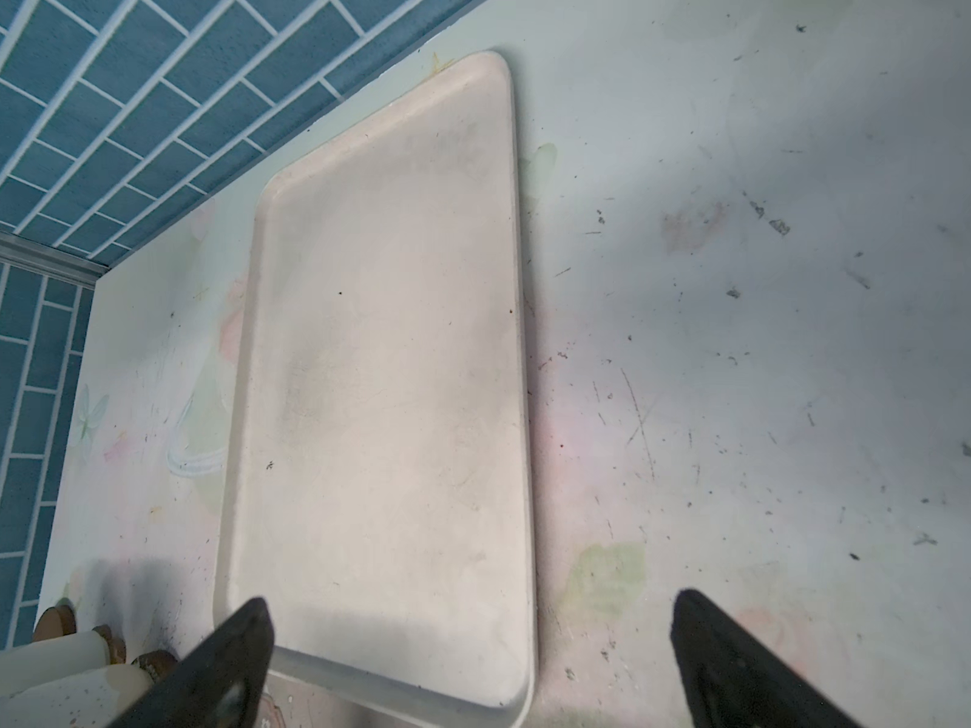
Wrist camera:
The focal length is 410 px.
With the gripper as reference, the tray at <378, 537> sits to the left.
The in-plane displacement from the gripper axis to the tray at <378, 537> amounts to 2.1 inches to the left and 4.4 inches down.
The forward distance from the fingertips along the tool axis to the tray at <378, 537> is 5.1 inches.
